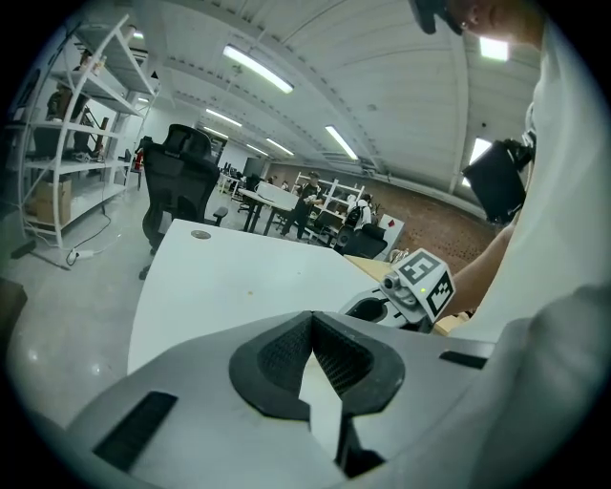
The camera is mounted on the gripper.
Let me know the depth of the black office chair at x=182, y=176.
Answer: It's 58.2 centimeters away.
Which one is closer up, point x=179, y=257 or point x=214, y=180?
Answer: Should be point x=179, y=257.
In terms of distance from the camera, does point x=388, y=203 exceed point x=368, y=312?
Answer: Yes
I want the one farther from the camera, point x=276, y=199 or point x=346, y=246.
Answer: I'd go with point x=276, y=199.
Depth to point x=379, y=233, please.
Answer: Approximately 168.9 centimeters.
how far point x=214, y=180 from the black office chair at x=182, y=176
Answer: About 17.7 centimeters.
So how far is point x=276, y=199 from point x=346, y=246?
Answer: About 138.3 centimeters apart.
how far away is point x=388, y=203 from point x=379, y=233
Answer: Roughly 256.6 centimeters.
